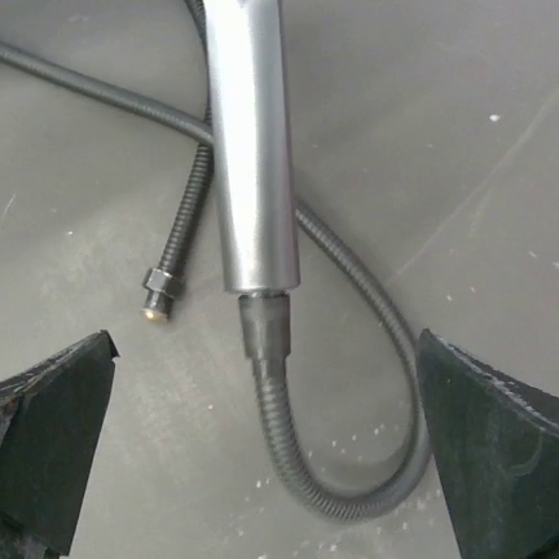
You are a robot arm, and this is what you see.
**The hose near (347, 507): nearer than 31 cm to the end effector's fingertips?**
Yes.

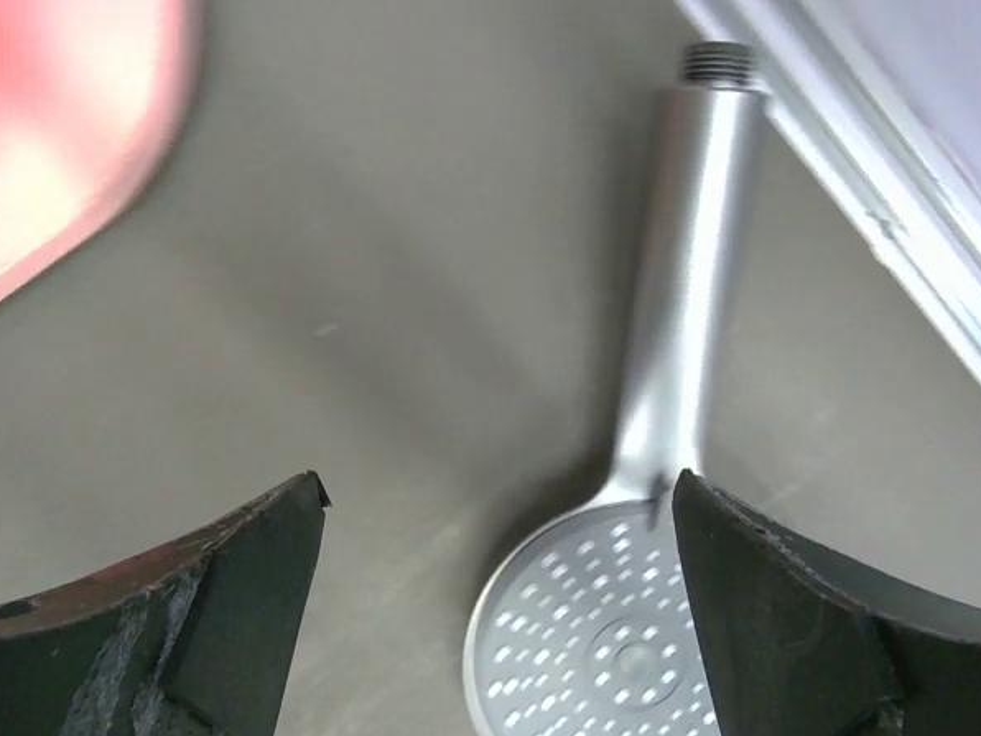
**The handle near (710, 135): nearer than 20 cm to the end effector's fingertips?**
Yes.

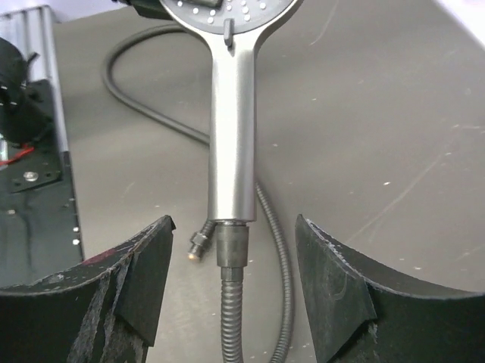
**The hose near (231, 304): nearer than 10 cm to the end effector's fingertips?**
Yes.

